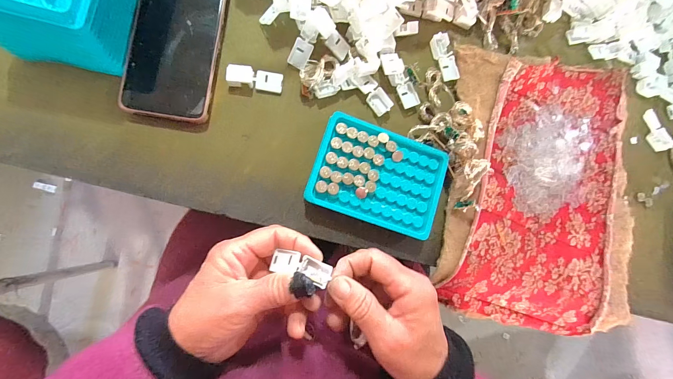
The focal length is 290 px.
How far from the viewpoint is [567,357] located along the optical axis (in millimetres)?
1105

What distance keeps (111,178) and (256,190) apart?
0.428 ft

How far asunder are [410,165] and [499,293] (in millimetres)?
180

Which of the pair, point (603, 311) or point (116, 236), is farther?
point (116, 236)

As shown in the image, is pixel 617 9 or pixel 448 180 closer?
pixel 448 180

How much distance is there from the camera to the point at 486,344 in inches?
41.22

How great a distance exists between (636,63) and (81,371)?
685mm

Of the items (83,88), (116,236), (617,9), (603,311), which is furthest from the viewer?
(116,236)

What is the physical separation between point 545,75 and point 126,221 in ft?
3.51

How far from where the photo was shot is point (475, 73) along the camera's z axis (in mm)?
340

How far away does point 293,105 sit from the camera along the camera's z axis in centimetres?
30.8

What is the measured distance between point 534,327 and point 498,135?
0.23 meters

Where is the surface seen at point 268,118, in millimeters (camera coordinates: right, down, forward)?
(-70, -74, 302)

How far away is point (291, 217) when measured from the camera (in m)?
0.30

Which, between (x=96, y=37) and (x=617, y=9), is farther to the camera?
(x=617, y=9)

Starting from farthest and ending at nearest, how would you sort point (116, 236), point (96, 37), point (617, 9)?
1. point (116, 236)
2. point (617, 9)
3. point (96, 37)

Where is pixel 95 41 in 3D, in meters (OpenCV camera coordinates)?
(-0.194, -0.119, 0.234)

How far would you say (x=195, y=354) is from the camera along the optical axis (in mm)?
207

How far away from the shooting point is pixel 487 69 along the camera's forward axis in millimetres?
342

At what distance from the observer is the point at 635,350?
115.3cm

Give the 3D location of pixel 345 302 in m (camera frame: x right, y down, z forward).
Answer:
(0.007, 0.088, 0.226)

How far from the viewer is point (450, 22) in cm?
35.2

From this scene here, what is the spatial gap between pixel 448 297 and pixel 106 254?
0.99m
